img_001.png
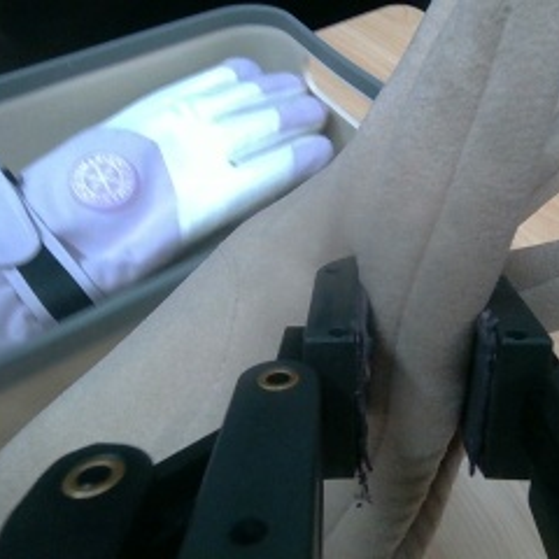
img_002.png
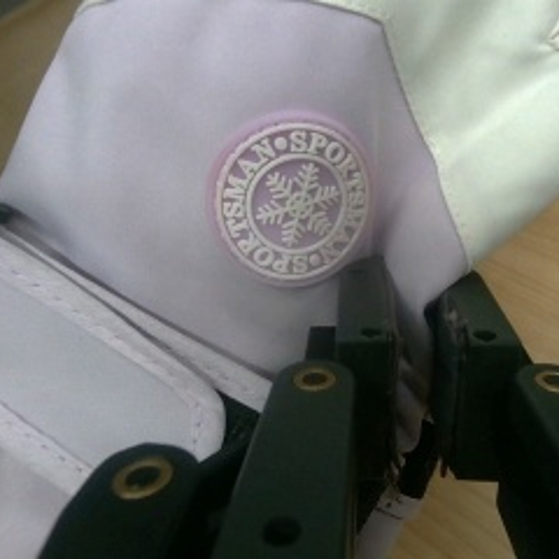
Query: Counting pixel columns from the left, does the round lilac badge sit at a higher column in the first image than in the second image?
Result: no
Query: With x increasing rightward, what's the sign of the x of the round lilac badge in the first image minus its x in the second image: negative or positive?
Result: negative
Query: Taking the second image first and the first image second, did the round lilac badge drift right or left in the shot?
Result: left
